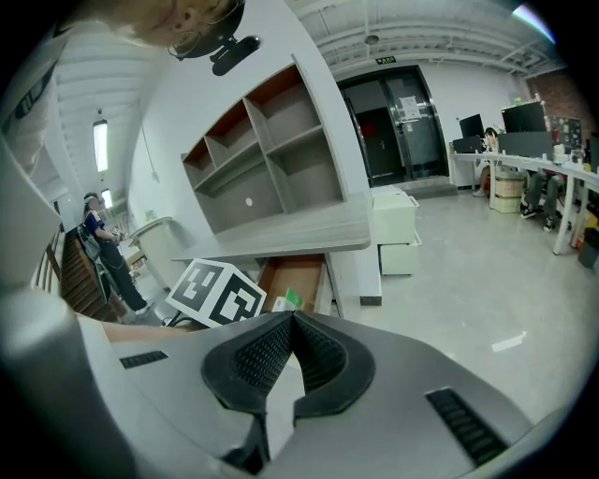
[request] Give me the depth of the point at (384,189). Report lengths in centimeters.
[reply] 121.8cm.
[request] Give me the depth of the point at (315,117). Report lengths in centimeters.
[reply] 47.0cm.
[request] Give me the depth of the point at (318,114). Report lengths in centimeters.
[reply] 37.6cm.
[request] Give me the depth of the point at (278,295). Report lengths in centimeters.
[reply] 38.3cm.
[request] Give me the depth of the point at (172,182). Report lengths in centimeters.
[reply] 103.0cm.
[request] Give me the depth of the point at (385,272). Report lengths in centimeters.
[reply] 92.9cm.
